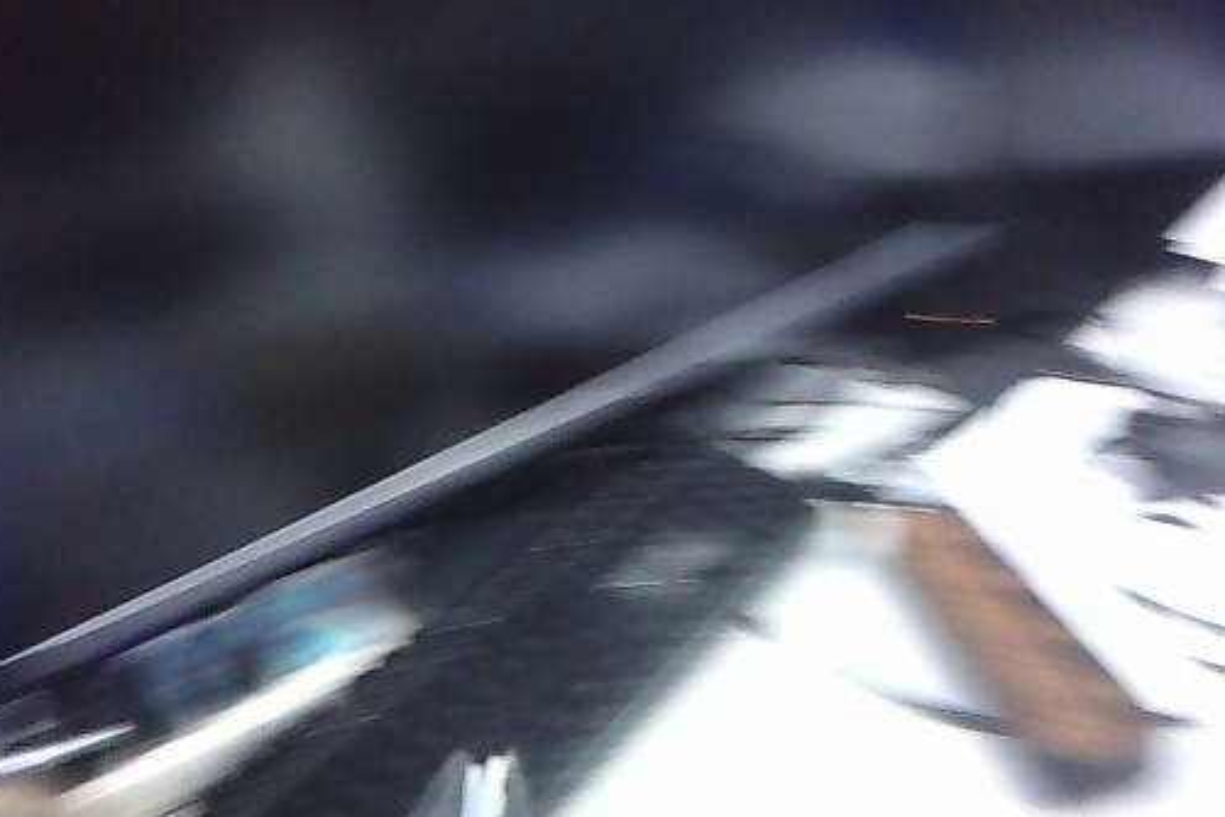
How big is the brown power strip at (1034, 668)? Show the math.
Real size ≈ 19.3 cm
Opposite edges: (908, 509), (1123, 779)
Size in the image = √((1123 − 908)² + (779 − 509)²) = 345 px
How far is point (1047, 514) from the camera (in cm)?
69.4
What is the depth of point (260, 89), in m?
0.43
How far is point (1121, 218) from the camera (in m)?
0.85
